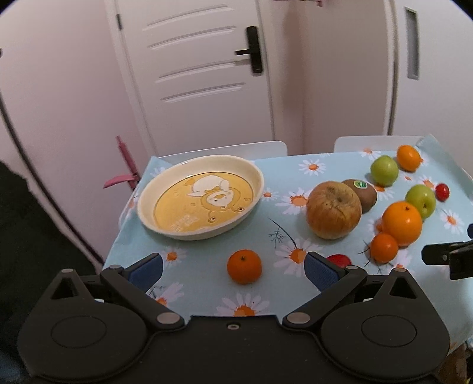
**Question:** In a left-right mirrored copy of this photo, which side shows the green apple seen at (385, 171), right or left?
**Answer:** left

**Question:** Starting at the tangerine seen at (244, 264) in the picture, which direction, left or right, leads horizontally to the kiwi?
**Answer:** right

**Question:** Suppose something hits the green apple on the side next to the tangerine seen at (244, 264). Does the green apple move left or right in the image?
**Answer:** right

